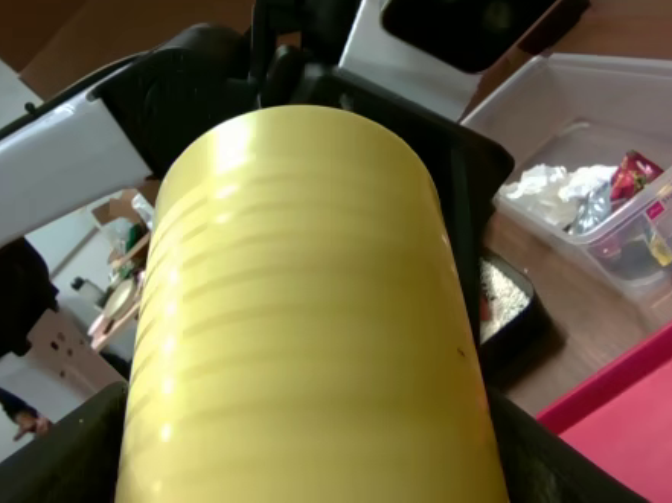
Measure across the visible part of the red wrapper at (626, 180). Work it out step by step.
True size ≈ 5.0 cm
Edges: (609, 198), (648, 159)
Size in the image = √((648 - 609)² + (198 - 159)²) = 55 px
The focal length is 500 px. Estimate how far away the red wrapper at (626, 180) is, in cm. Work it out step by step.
Depth = focal length × true size / size in the image = 500 × 5.0 / 55 = 45.5 cm
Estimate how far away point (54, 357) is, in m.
0.389
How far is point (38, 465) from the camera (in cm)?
6.2
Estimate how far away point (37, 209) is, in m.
0.294
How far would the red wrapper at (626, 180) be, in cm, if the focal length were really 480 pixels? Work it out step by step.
Depth = focal length × true size / size in the image = 480 × 5.0 / 55 = 43.6 cm
